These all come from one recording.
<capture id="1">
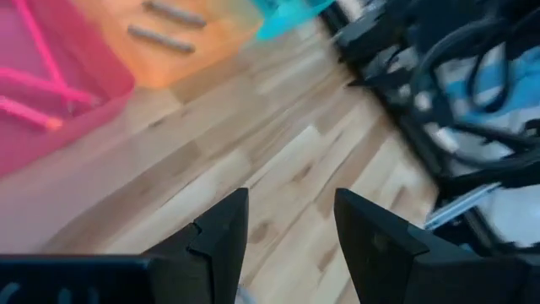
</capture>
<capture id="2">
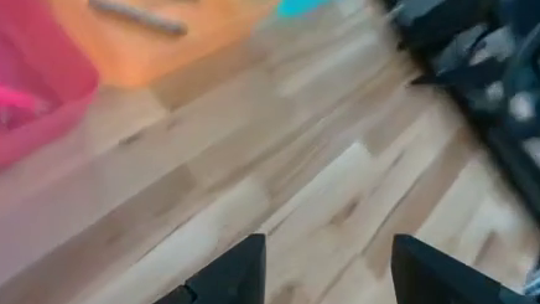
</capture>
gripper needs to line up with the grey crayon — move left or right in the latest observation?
left
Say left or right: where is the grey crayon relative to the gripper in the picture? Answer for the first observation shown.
left
